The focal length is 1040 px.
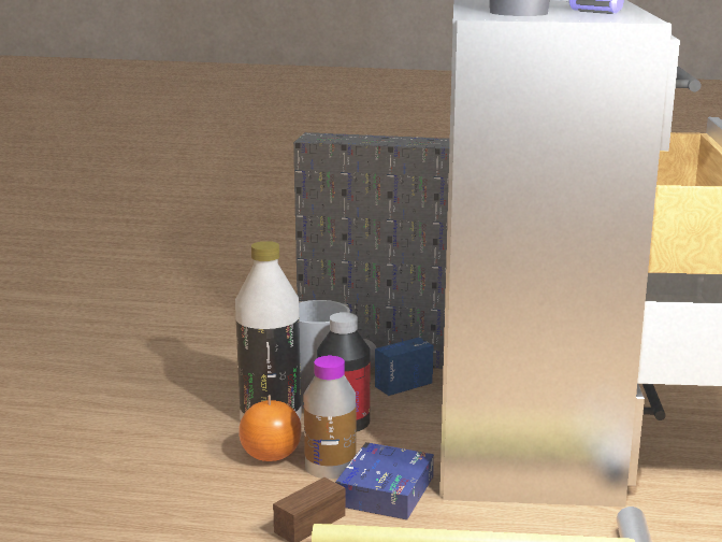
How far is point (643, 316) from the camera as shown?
0.94 metres

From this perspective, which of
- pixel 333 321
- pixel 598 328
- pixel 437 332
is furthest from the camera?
pixel 437 332

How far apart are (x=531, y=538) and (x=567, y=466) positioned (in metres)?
0.11

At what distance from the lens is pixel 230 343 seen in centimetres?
138.7

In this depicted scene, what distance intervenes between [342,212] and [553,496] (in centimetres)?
44.0

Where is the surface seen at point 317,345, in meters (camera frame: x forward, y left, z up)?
(1.177, 0.049, -0.084)

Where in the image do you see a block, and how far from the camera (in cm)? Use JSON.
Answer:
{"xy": [308, 509], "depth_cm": 95.4}

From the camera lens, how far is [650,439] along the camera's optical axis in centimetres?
113.3

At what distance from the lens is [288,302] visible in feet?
3.68

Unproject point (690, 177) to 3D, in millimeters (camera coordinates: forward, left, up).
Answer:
(1151, -368, 104)

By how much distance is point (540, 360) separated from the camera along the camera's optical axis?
3.157 ft

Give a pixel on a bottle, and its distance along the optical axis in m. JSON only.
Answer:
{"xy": [329, 419], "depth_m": 1.037}

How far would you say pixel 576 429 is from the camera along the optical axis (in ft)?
3.22

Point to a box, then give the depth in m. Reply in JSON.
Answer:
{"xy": [375, 231], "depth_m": 1.264}

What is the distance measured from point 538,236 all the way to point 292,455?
37.0 cm

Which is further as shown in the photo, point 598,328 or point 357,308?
point 357,308

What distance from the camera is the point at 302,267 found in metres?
1.30

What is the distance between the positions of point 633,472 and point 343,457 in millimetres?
288

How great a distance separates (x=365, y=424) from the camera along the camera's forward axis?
116.0cm

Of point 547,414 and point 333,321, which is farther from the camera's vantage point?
point 333,321
